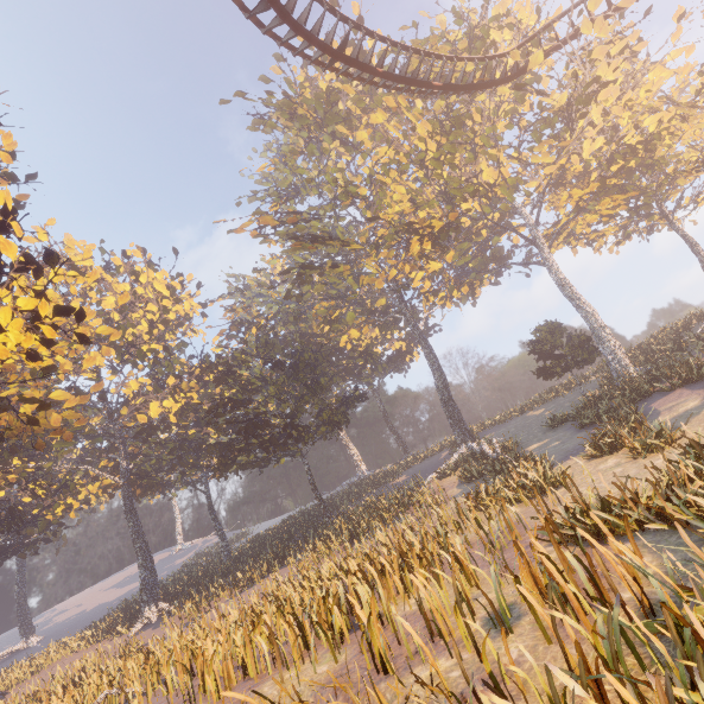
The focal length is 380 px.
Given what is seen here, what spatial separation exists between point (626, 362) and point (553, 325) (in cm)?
516

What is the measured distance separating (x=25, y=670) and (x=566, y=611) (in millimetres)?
45749

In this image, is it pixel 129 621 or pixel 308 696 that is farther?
pixel 129 621

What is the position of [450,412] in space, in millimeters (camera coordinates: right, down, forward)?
(8821, 5356, 33806)

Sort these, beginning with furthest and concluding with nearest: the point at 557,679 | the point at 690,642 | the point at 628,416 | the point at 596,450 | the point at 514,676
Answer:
the point at 628,416 → the point at 596,450 → the point at 514,676 → the point at 557,679 → the point at 690,642

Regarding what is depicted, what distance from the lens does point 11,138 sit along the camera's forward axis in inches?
786

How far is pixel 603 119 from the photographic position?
2913 centimetres

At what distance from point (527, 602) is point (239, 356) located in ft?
108

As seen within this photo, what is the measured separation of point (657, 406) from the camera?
17703mm

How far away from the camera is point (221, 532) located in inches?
1614

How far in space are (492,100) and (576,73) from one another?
11.1m

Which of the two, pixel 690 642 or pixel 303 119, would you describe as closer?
pixel 690 642

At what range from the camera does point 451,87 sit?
71.4ft

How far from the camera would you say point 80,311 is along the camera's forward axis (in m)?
15.0

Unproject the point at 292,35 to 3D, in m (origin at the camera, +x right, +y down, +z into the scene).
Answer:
(-2.37, -12.74, 15.10)

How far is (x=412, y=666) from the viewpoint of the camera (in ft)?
20.5

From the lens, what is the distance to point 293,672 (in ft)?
26.6

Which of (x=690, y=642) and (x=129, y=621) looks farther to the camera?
(x=129, y=621)

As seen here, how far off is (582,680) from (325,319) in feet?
140

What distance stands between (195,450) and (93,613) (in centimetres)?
3573

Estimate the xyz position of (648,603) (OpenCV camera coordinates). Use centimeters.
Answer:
(377, 319, 480)

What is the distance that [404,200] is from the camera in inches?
1032

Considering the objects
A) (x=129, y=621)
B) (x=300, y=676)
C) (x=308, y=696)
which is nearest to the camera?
(x=308, y=696)
